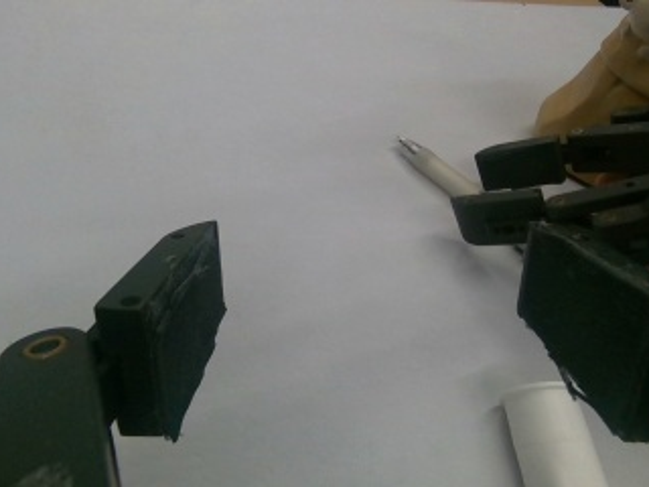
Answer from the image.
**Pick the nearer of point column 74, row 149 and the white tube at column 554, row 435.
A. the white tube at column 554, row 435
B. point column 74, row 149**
A

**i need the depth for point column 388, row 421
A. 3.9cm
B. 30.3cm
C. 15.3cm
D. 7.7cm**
C

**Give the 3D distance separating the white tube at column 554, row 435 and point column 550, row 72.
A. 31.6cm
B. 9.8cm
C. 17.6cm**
A

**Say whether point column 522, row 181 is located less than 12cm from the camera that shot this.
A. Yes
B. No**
B

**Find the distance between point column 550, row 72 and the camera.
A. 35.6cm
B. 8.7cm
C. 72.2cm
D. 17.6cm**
A

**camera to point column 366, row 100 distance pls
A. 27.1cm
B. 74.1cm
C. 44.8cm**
A

